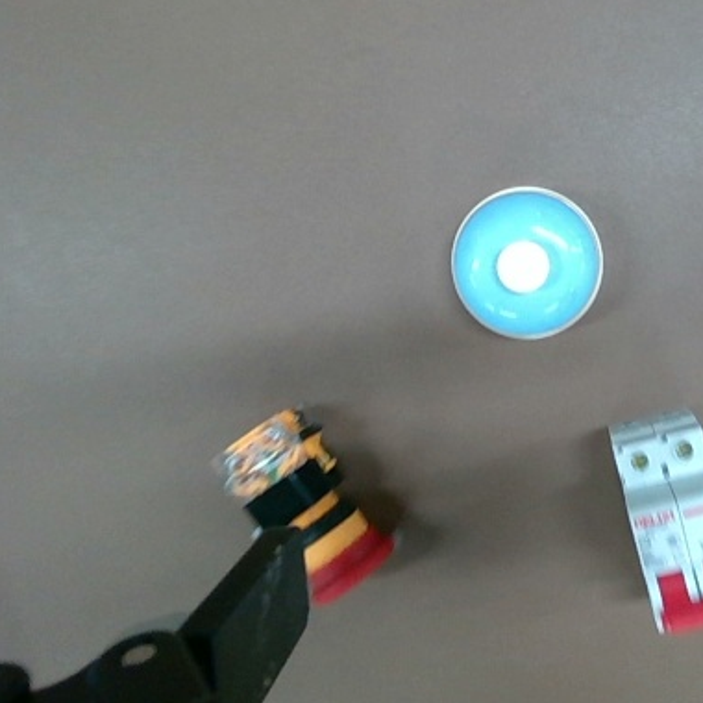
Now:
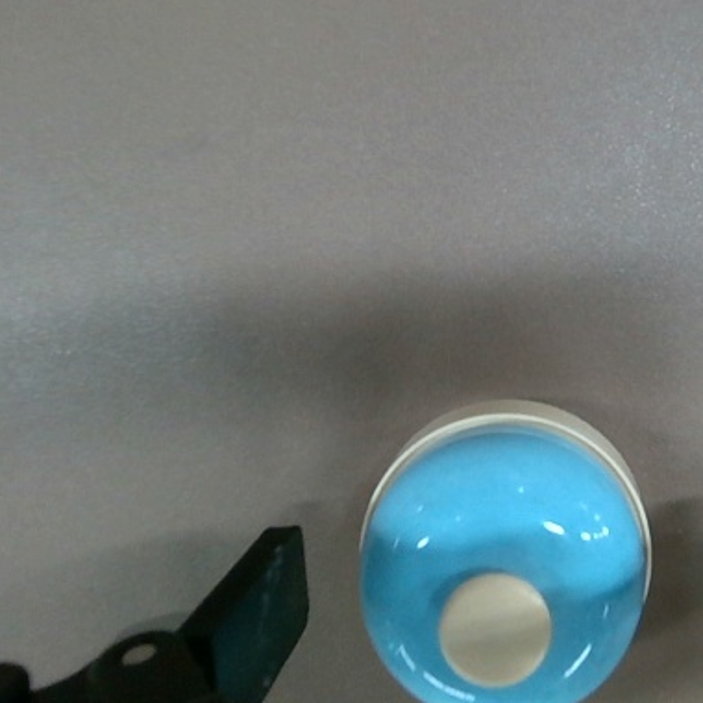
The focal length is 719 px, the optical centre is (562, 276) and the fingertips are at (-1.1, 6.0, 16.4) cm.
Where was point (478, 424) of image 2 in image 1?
[514, 191]
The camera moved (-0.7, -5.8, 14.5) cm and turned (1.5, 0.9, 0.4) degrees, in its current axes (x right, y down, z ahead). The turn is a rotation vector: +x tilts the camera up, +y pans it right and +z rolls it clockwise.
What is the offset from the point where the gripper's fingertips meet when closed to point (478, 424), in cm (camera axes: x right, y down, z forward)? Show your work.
In image 1: (514, 191)
Lens distortion: small
Without the rotation = (514, 191) rotated by (-1.5, -0.9, -0.4) degrees = (502, 210)
Shift in y = 210 - 424 = -214 px
Pixels from centre = 210 - 276 = -66 px
Depth = (focal length * move down - pixels from centre * move ahead) / shift = (719 * (-5.8) - (-66) * 14.5) / (-214) = (-4170.2 - (-957)) / (-214) = -3213.2 / (-214) = 15.0 cm
Right of the camera = (x - centre x) * depth / focal length = (478 - 562) * 15.0 / 719 = -1.8 cm
Down from the camera = (y - centre y) * depth / focal length = (424 - 276) * 15.0 / 719 = 3.1 cm
Offset = (right, down, depth) - fingertips = (-1.8, 3.1, 15.0) - (-1.1, 6.0, 16.4) = (-0.7, -2.9, -1.4) cm
If I closed now, would that point be between the fingertips? no
